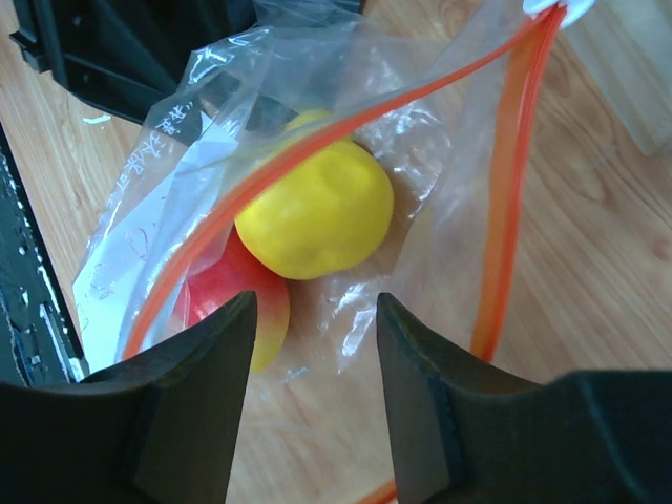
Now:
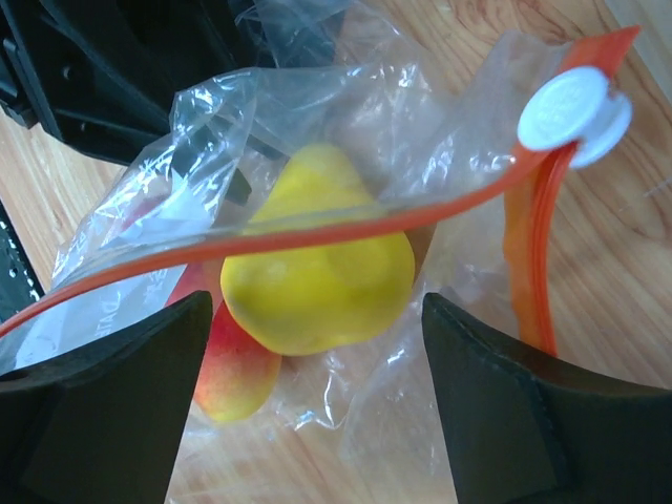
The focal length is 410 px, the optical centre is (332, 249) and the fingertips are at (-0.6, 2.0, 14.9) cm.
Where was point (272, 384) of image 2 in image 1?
[281, 336]
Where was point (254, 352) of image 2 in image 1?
[264, 294]
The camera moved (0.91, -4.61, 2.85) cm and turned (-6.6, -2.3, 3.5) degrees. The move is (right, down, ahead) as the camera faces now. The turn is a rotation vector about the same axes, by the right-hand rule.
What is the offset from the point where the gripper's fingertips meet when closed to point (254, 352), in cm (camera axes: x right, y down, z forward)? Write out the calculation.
Same point in image 1: (264, 294)
Lens distortion: small
Corrected for the turn = (264, 294) rotated by (6.6, 2.3, -3.5) degrees = (283, 250)
Parallax in y = 250 − 352 = -102 px
Pixels from centre = 250 − 249 = 1 px
Depth = (focal length × move down − pixels from centre × move ahead) ÷ parallax = (410 × (-4.61) − 1 × 2.85) ÷ (-102) = (-1890.1 − 2.85) ÷ (-102) = -1892.95 ÷ (-102) = 18.6 cm
Right of the camera = (x − centre x) × depth ÷ focal length = (254 − 332) × 18.6 ÷ 410 = -3.5 cm
Down from the camera = (y − centre y) × depth ÷ focal length = (352 − 249) × 18.6 ÷ 410 = 4.7 cm
From the fingertips = (right, down, depth) − fingertips = (-3.5, 4.7, 18.6) − (-0.6, 2.0, 14.9) = (-2.9, 2.7, 3.7) cm
Would closing now pinch that exact spot? no
